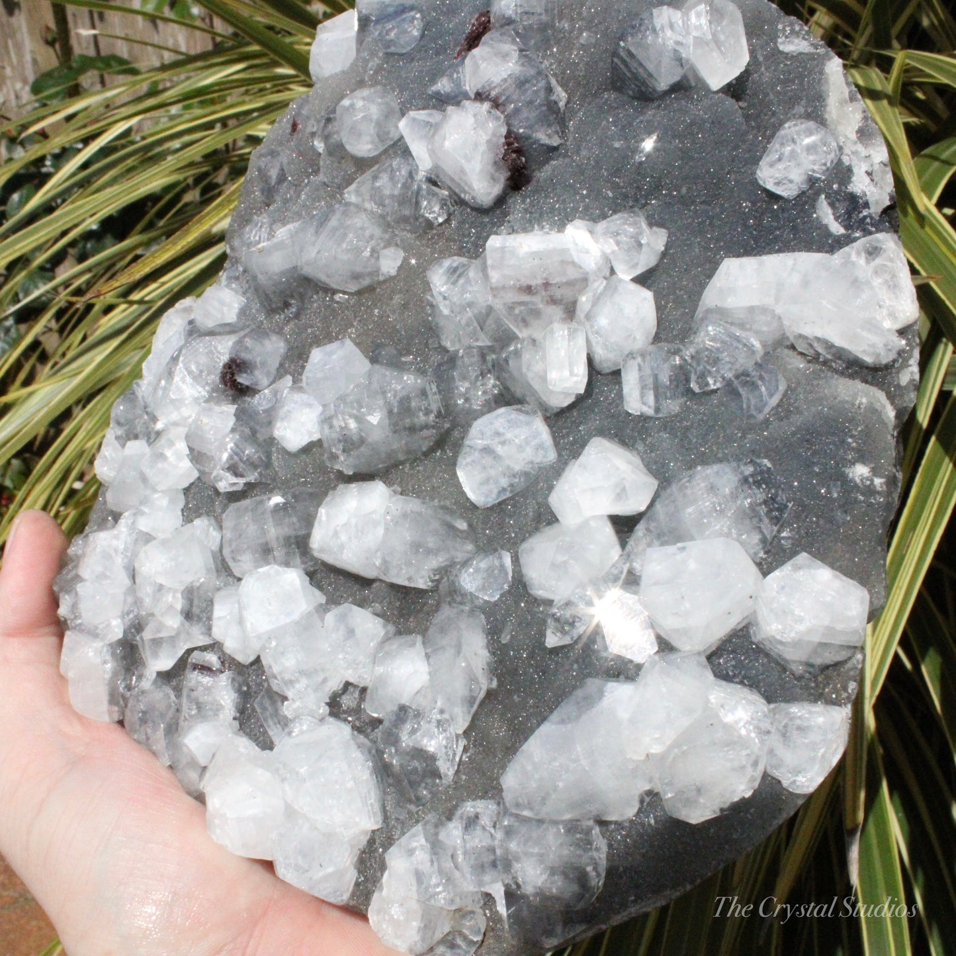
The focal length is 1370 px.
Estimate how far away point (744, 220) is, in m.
0.399
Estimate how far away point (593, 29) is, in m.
0.426
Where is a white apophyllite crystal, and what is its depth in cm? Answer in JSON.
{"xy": [820, 300], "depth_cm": 37.5}
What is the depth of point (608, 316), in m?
0.397
